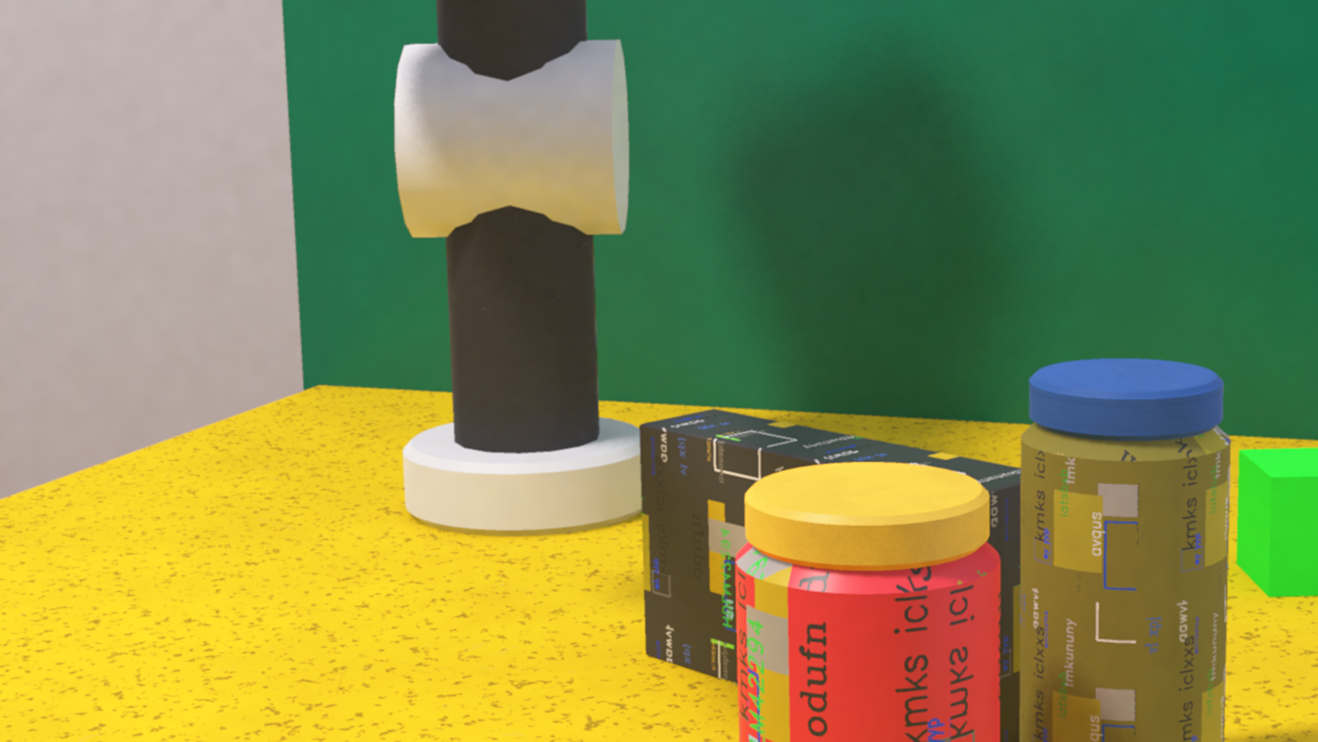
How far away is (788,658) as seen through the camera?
0.606 m

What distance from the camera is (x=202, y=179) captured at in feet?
9.770

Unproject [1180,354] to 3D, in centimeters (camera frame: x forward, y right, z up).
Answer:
(123.0, 28.7, 0.9)

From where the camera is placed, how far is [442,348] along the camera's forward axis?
1404mm

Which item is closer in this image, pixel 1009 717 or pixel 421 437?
pixel 1009 717

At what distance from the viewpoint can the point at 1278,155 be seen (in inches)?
46.88

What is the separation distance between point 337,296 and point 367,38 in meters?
0.166

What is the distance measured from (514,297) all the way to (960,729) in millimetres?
488

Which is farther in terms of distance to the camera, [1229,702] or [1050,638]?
[1229,702]

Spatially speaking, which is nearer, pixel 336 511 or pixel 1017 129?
pixel 336 511

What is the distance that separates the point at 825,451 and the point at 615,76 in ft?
1.022

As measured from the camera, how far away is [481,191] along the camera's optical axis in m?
1.040

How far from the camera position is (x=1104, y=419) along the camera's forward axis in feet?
2.163

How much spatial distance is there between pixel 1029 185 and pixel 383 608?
0.487m

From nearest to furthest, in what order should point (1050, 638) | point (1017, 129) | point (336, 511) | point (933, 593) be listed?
point (933, 593), point (1050, 638), point (336, 511), point (1017, 129)

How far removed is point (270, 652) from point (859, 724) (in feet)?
1.156

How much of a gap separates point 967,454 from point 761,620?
1.977 feet

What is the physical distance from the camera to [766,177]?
130.2cm

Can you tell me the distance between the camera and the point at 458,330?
107.3cm

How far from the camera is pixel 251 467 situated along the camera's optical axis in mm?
1212

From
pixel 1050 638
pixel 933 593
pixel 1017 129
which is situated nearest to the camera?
pixel 933 593

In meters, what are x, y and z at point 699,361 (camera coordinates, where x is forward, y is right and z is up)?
(1.339, 0.025, 0.006)

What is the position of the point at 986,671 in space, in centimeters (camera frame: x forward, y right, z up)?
(61.5, 9.0, -8.3)
